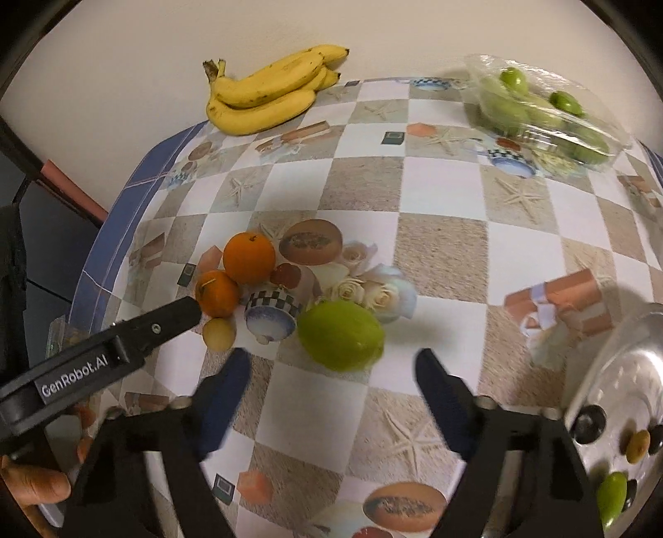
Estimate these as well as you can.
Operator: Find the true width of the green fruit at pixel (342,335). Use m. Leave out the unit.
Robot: 0.047
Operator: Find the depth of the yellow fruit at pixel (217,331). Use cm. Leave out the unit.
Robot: 17.0
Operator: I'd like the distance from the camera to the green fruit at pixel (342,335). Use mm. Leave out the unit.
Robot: 129
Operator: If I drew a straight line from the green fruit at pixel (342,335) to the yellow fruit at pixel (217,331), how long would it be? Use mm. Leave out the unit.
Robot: 97
